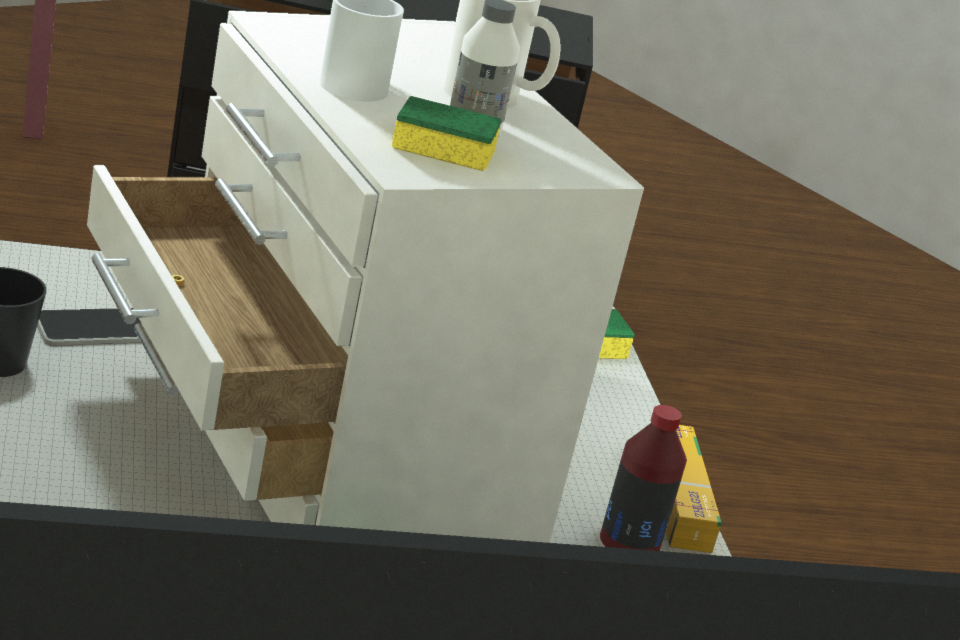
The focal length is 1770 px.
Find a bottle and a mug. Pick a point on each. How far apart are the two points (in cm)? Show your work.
Bottle: pixel (488, 62), depth ≈ 165.6 cm
Mug: pixel (361, 48), depth ≈ 169.2 cm
Offset across the image ≈ 12.2 cm
Depth offset = 169.2 − 165.6 = 3.6 cm
Distance = √(offset across the image² + depth offset²) = √(12.2² + 3.6²) = 12.7 cm
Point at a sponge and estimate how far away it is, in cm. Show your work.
Pixel: (446, 133)
Opposite edges: (397, 120), (495, 145)
Size in pixels = √((495 − 397)² + (145 − 120)²) = 101 px
Real size ≈ 9.2 cm
Distance = focal length × real size ÷ size in pixels = 1770 × 9.2 ÷ 101 = 161.2 cm
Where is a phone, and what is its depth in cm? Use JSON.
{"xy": [86, 327], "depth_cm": 205.2}
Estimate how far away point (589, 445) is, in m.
2.06
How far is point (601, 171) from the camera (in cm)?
168.2
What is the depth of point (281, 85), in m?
1.74
